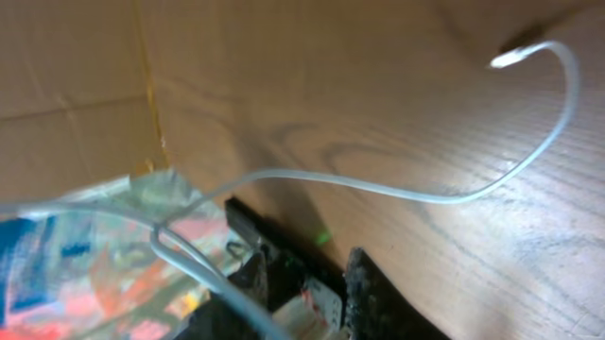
What's the z-distance of the spot at (305, 229) from the camera, in millimetres? Roughly is fine. Number only.

446

Estimate, in the real 3D scene, the distance from the spot at (166, 140) to the spot at (305, 229). (Unit: millimetres) Roughly is fine. Number only.

525

Which is closer to the camera if you compare the spot at (166, 140) and the spot at (327, 211)?

spot at (327, 211)

Which is closer to the camera if you compare the spot at (409, 74) and the spot at (41, 33)?

spot at (409, 74)

How far from the spot at (117, 276) is the spot at (17, 261), in millimetres? Roughly is fine. Number only.

246

Distance of the spot at (17, 261) from the lens, in millimetres? Roughly is fine. Number only.

705

